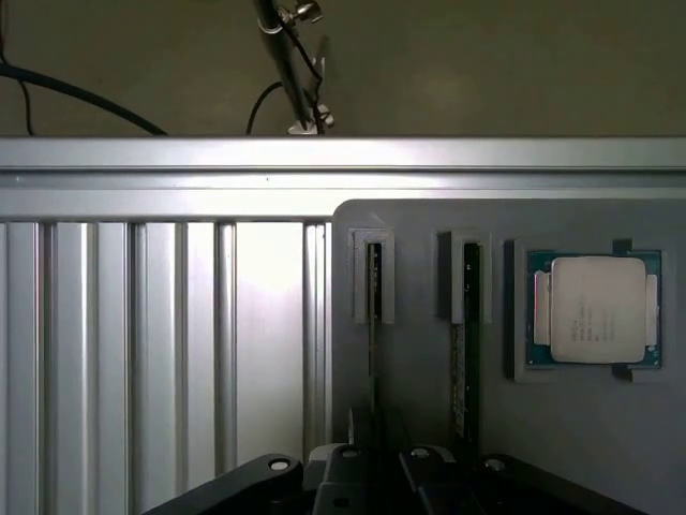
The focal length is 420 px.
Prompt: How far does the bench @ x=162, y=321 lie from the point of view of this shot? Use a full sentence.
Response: The estimated depth of the bench @ x=162, y=321 from the camera is 18.9 cm.

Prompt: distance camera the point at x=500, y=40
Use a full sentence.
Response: The picture puts the point at x=500, y=40 at a depth of 105.1 cm.

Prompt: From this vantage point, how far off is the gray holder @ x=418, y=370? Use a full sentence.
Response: The gray holder @ x=418, y=370 appears at a camera distance of 17.9 cm.

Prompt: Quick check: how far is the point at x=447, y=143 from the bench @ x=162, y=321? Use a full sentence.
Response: Measured point to point, the point at x=447, y=143 and the bench @ x=162, y=321 are 15.1 cm apart.

